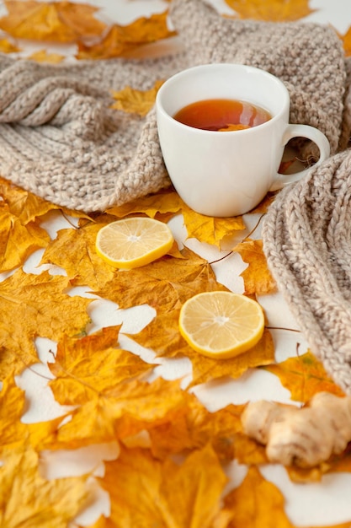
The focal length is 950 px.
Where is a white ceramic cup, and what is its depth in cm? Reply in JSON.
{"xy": [228, 153], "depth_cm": 61.6}
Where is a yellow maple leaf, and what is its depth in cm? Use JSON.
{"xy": [201, 363], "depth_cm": 56.6}
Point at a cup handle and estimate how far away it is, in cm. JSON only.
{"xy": [311, 136], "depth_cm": 64.2}
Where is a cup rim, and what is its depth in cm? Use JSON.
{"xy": [221, 66], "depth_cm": 66.8}
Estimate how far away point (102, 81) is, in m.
0.78
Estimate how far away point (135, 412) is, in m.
0.54
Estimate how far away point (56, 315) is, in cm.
59.9
